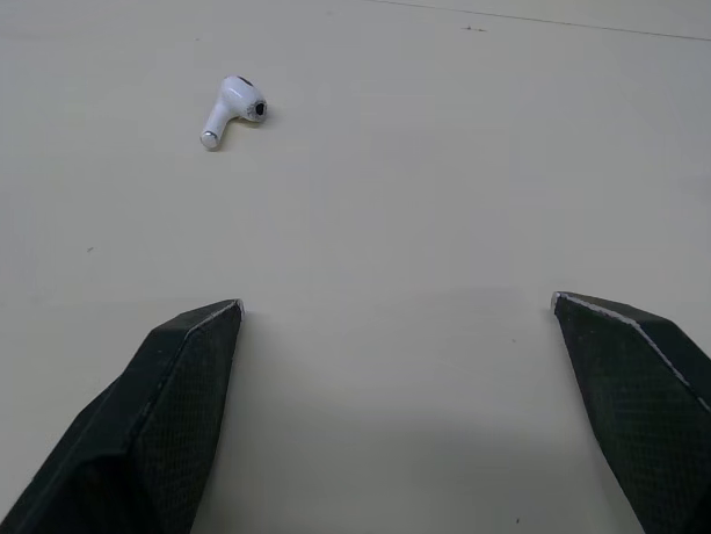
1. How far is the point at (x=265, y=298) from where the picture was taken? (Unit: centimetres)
Roughly 11.5 centimetres from the viewpoint.
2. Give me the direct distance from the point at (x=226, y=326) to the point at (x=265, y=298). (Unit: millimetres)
Somewhere around 23 millimetres.
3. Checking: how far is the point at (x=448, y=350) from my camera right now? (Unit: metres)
Estimated at 0.107 metres.
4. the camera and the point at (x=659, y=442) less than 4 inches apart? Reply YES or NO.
YES.
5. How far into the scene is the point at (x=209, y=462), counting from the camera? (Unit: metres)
The point at (x=209, y=462) sits about 0.080 metres away.
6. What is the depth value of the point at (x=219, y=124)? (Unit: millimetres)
160 millimetres or so.
